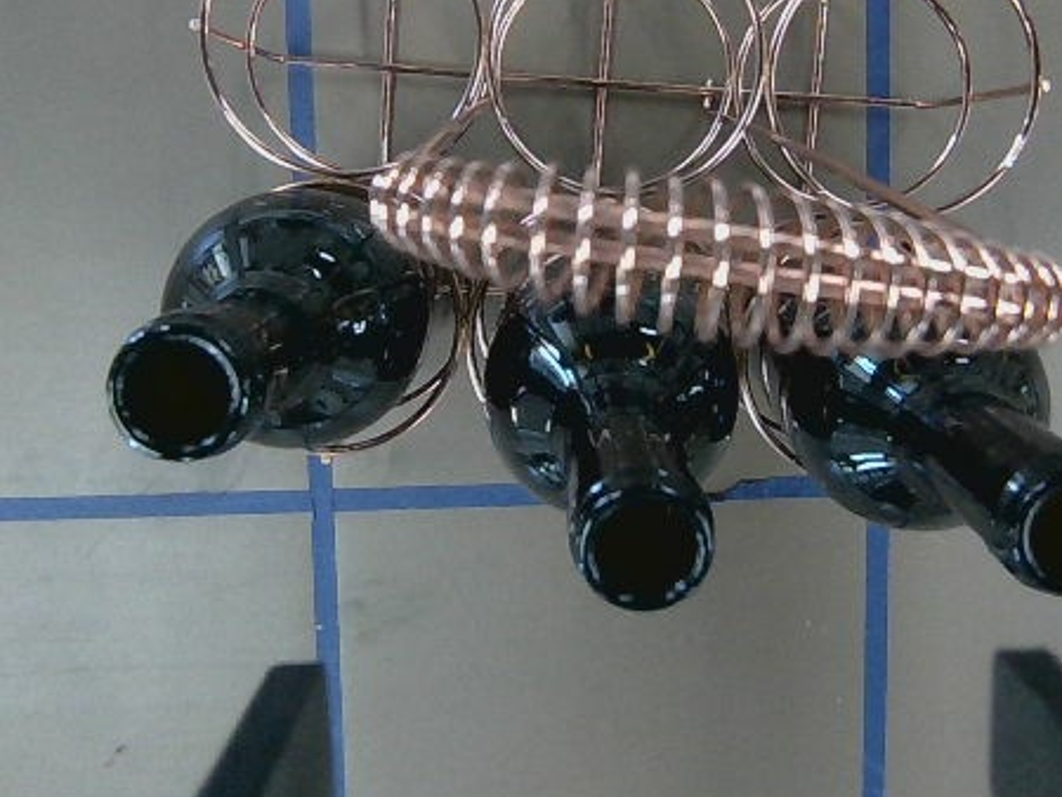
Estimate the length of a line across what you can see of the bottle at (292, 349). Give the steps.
Real size ≈ 6.7 cm
Edges: (169, 274), (388, 408)
Size in pixels = sqrt((388 - 169)^2 + (408 - 274)^2) = 257 px
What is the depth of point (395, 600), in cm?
47.0
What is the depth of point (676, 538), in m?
0.208
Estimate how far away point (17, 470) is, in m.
0.460
